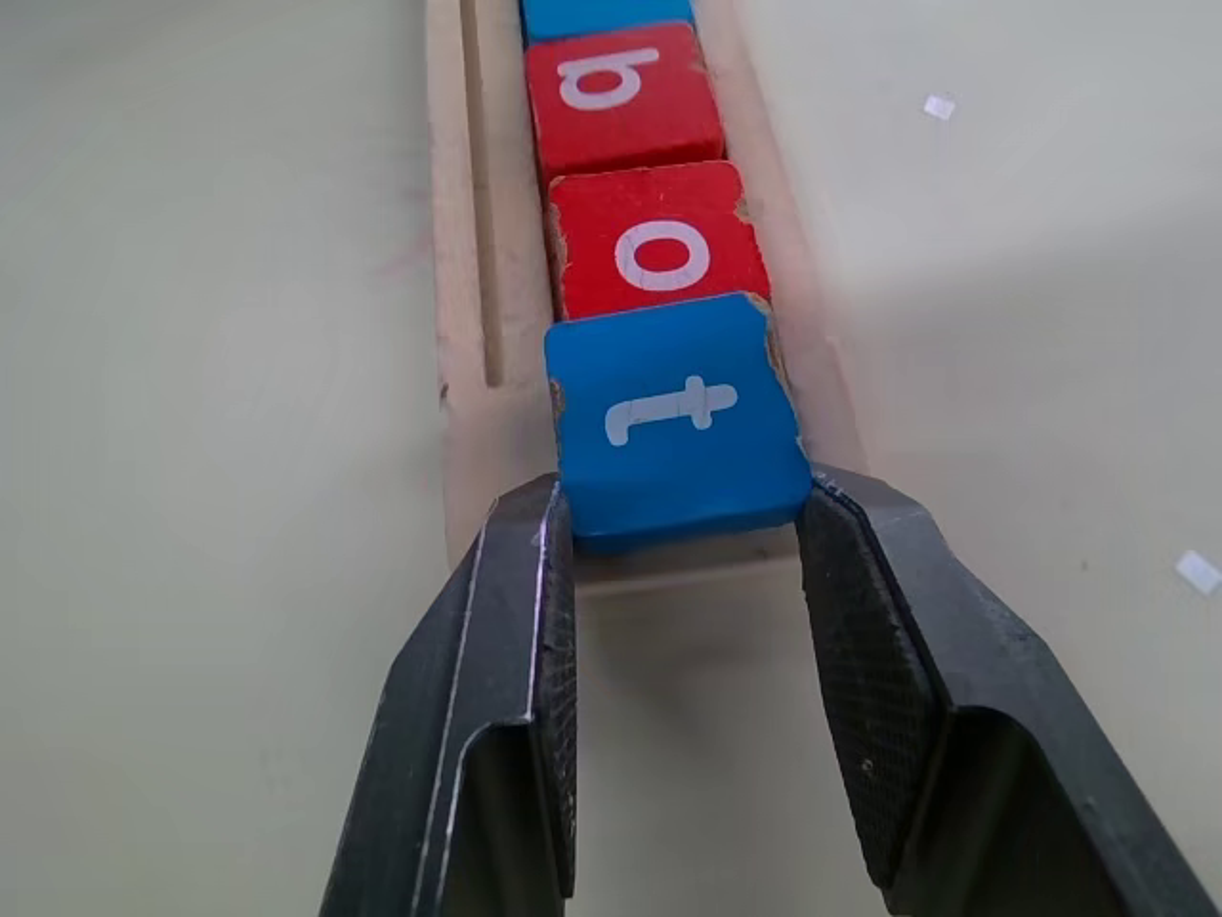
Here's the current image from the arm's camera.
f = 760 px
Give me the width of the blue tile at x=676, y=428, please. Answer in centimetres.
3.0 cm

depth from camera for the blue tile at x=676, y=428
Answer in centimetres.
9.6 cm

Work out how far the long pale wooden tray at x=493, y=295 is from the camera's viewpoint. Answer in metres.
0.121 m

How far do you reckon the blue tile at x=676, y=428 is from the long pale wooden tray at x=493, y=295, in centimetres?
4.3 cm

